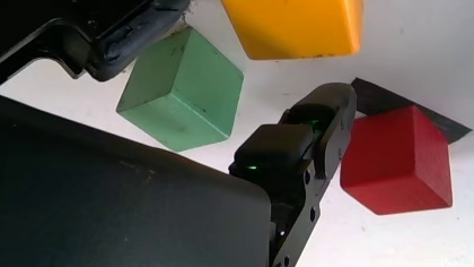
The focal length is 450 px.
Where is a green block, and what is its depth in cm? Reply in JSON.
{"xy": [181, 96], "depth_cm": 23.0}
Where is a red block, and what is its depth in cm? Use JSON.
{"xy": [396, 163], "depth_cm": 24.7}
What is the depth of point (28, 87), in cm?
33.1
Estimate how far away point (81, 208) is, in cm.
6.0
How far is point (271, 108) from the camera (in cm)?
29.3
